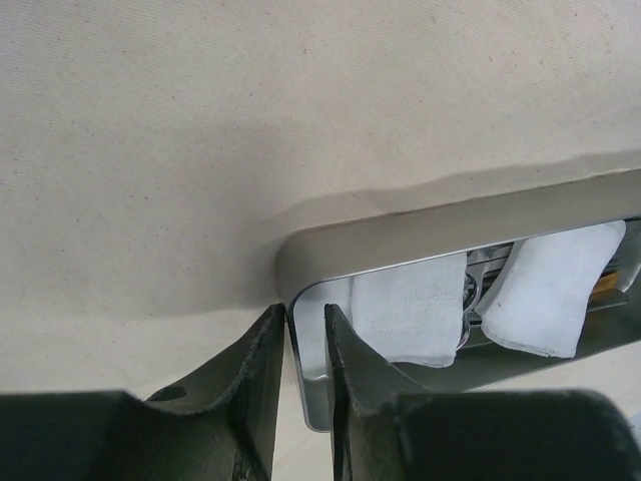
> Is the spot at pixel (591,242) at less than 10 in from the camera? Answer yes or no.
yes
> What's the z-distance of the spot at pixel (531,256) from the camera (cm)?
16.5 cm
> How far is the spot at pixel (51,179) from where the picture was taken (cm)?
11.5 cm
